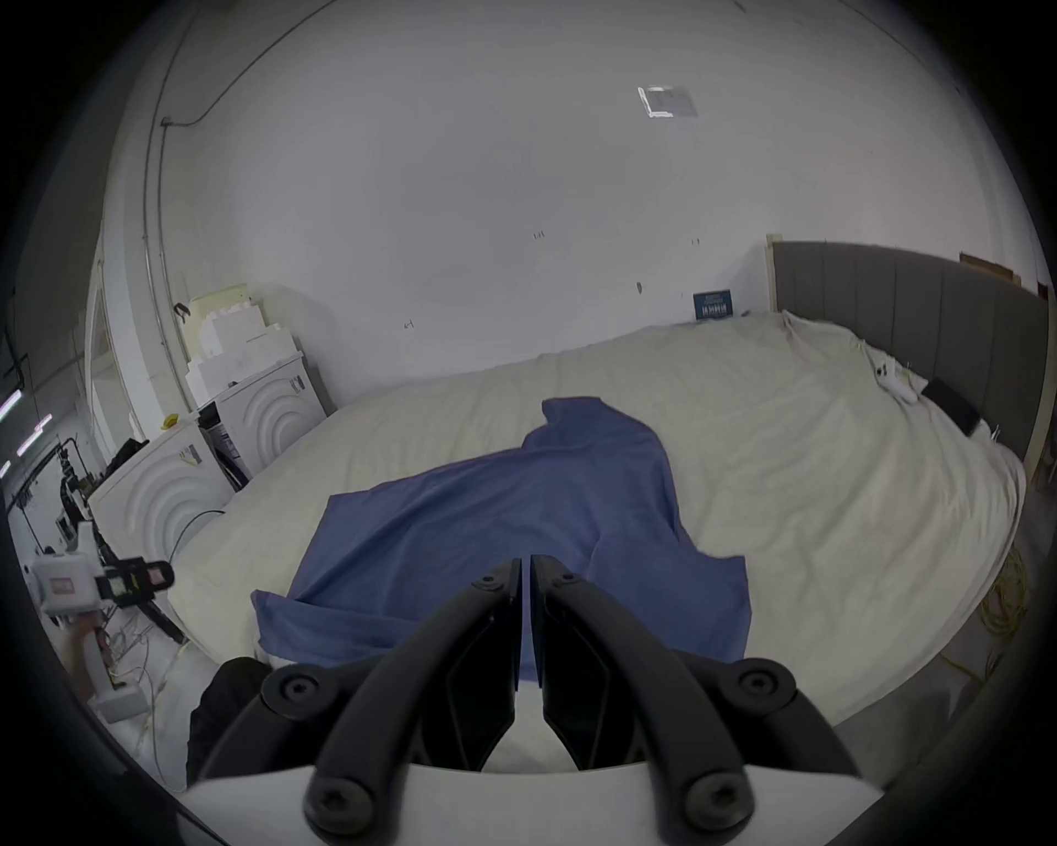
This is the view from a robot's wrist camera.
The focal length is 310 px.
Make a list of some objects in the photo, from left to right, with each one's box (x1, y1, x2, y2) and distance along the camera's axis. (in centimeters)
- white foam block: [236, 325, 297, 381], 117.0 cm
- blue cloth: [252, 398, 750, 679], 43.1 cm
- dark blue box: [693, 289, 733, 320], 109.6 cm

